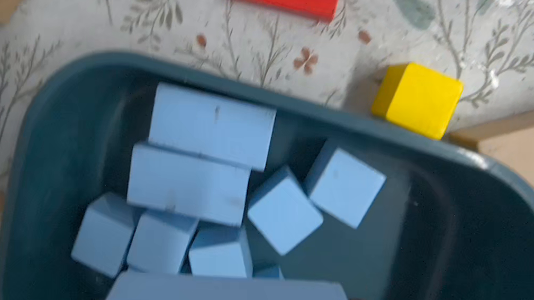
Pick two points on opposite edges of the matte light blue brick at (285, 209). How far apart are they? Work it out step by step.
Physical size ≈ 3.1 cm
Endpoints: (259, 231), (304, 194)
Size in pixels = sqrt((304 - 259)^2 + (231 - 194)^2) = 58 px
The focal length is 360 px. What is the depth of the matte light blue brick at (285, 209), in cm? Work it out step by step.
Depth = focal length * physical size / size in pixels = 360 * 3.1 / 58 = 19.2 cm
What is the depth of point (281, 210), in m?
0.193
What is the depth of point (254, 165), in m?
0.185
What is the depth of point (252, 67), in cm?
20.9
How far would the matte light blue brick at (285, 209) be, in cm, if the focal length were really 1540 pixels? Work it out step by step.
Depth = focal length * physical size / size in pixels = 1540 * 3.1 / 58 = 82.3 cm
